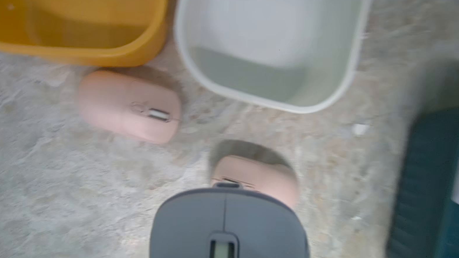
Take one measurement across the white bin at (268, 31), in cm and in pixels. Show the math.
True size ≈ 16.3 cm
Edges: (177, 43), (360, 43)
Apparent size = 360 − 177 = 183 px
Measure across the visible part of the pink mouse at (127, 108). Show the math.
True size ≈ 5.3 cm
Edges: (120, 133), (137, 78)
Apparent size = √((137 − 120)² + (133 − 78)²) = 58 px
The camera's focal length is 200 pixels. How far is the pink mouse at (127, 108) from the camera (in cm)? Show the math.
Distance from the camera = focal length × true size ÷ apparent size = 200 × 5.3 ÷ 58 = 18.3 cm
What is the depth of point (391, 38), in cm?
25.1
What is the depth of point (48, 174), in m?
0.217
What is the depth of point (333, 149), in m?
0.254
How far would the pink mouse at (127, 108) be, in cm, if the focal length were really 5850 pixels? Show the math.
Distance from the camera = focal length × true size ÷ apparent size = 5850 × 5.3 ÷ 58 = 534.6 cm
